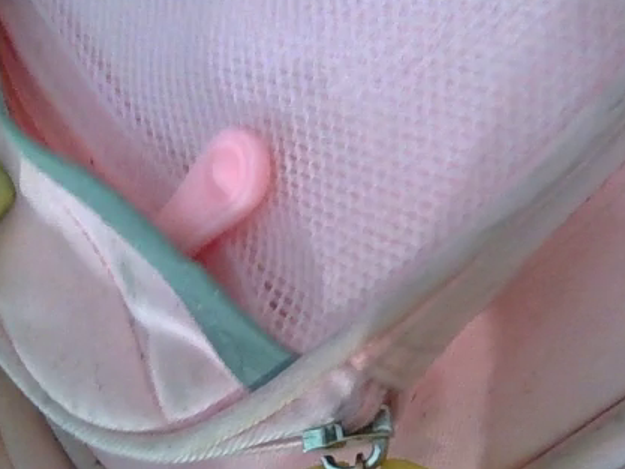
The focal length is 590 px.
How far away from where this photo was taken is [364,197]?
0.08 metres

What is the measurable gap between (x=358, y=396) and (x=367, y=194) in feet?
0.10

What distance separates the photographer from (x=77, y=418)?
4.44 inches

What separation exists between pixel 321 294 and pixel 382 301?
1.0cm

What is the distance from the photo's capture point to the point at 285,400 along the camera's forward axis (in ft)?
0.28

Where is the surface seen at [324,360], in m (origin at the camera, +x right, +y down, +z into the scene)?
(0.002, 0.018, 0.082)

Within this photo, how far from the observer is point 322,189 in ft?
0.28

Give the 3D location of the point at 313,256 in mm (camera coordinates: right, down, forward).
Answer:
(0, 3, 86)

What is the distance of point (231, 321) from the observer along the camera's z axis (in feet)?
0.29

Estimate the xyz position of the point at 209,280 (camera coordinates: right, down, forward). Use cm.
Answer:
(-1.6, 0.7, 9.3)

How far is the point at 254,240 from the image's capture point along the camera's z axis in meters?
0.09

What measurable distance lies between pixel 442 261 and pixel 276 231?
1.04 inches

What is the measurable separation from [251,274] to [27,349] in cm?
5.8

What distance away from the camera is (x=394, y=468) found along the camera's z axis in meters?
0.08

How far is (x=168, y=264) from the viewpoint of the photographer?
0.10 m

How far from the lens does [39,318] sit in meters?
0.12
